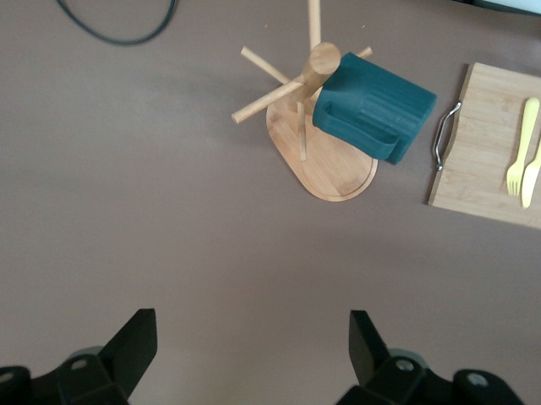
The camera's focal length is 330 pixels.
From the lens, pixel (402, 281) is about 597 mm away.
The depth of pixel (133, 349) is 126 mm.
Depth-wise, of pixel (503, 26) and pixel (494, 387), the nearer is pixel (494, 387).
